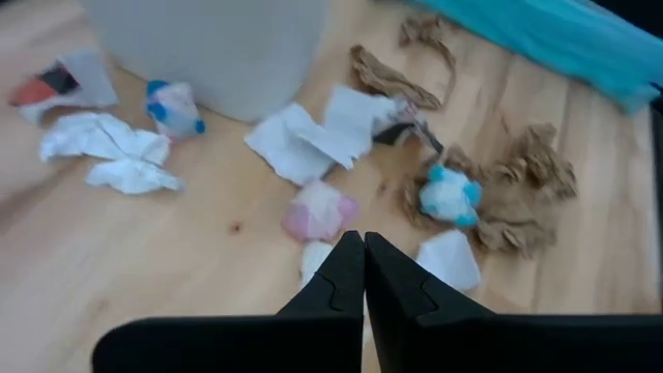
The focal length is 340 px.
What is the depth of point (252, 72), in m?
0.272
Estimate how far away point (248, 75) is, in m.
0.275
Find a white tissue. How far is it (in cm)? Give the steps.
Pixel: (86, 134)
Endpoints: (51, 130), (180, 181)
Apparent size = sqrt((180 - 51)^2 + (181 - 130)^2) = 139 px
Actual size ≈ 11.3 cm
Distance = focal length * actual size / apparent size = 340 * 11.3 / 139 = 27.6 cm
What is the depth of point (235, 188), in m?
0.294
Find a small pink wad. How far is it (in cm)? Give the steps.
Pixel: (323, 211)
Endpoints: (305, 241), (335, 189)
Apparent size = sqrt((335 - 305)^2 + (241 - 189)^2) = 60 px
Actual size ≈ 4.9 cm
Distance = focal length * actual size / apparent size = 340 * 4.9 / 60 = 27.8 cm
